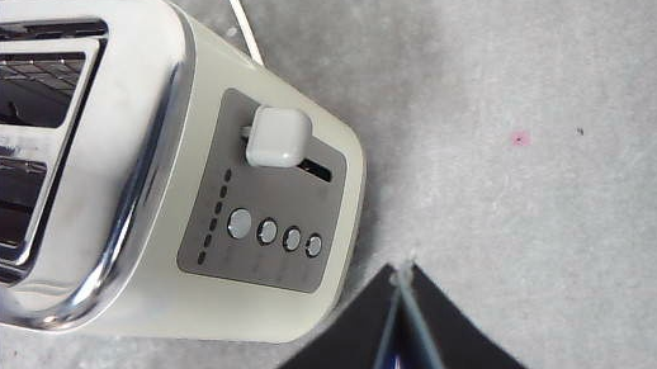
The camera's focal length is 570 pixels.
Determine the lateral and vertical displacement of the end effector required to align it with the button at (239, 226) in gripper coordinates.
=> Left: 79 mm and down: 50 mm
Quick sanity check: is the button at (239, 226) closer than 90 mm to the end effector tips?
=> No
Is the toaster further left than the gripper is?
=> Yes
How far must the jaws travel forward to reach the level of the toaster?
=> 99 mm
